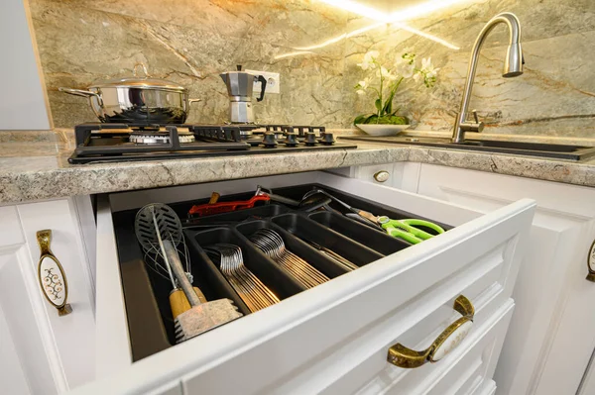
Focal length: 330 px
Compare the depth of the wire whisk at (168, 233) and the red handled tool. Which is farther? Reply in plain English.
Given the wire whisk at (168, 233) and the red handled tool, the farther one from the lens is the red handled tool.

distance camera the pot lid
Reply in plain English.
From where the picture was taken, the pot lid is about 719mm away.

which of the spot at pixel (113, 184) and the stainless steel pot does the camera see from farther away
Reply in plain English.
When the spot at pixel (113, 184) and the stainless steel pot are compared by camera distance, the farther is the stainless steel pot.

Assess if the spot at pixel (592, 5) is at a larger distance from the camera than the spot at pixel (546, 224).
Yes.

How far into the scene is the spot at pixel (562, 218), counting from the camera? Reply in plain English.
From the lens, the spot at pixel (562, 218) is about 694mm away.

